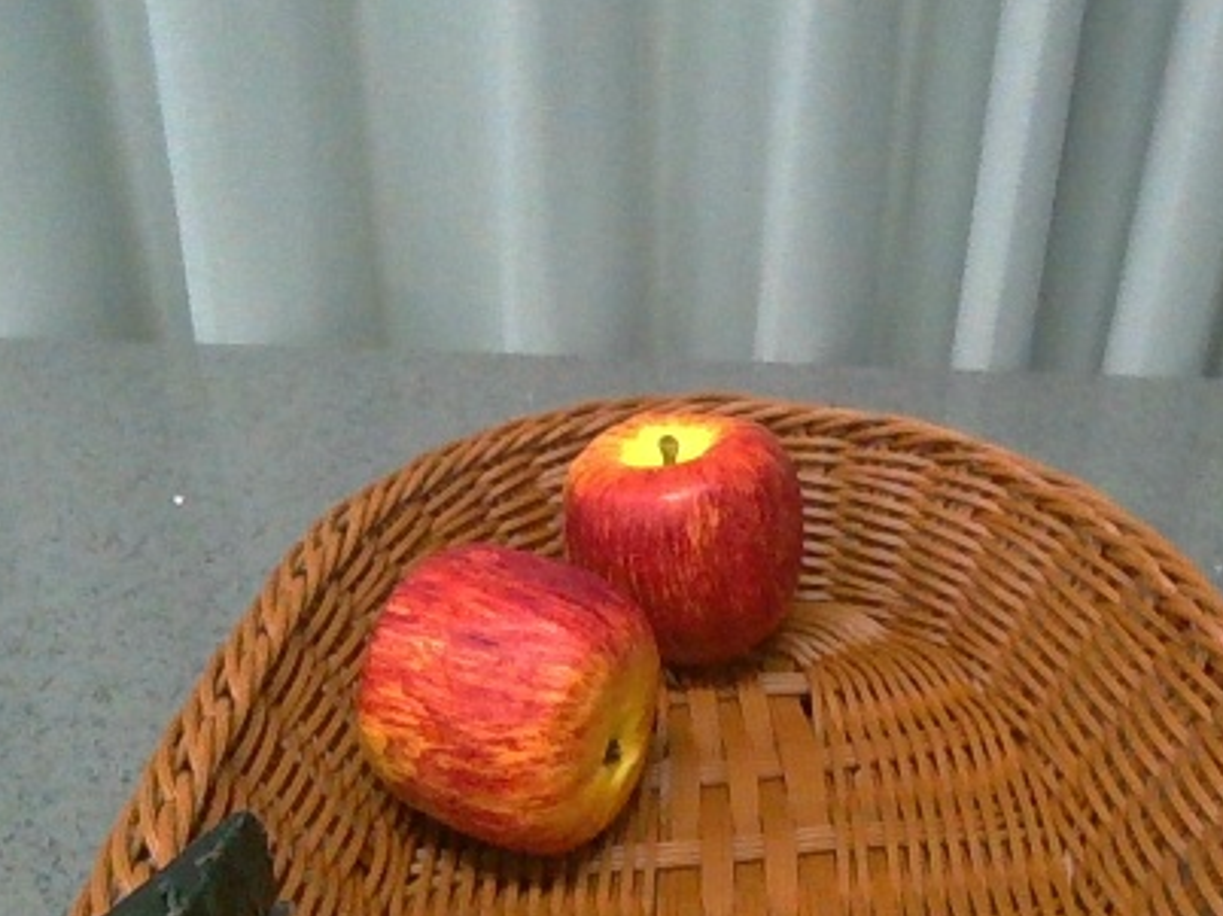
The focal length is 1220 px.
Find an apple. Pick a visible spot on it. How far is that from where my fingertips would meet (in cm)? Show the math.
Where the fingertips would meet: pixel (759, 830), depth ≈ 10.2 cm
Apple: pixel (509, 692), depth ≈ 25.9 cm
Ahead = object depth - fingertip depth = 25.9 - 10.2 = 15.7 cm
Right of the fingertips ≈ -3.9 cm
Down from the fingertips ≈ 0.4 cm
Distance = √(ahead² + right² + down²) = √(15.7² + (-3.9)² + 0.4²) = 16.2 cm
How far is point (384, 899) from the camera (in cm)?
27.9
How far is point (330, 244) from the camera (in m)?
0.628
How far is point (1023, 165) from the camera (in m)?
0.576
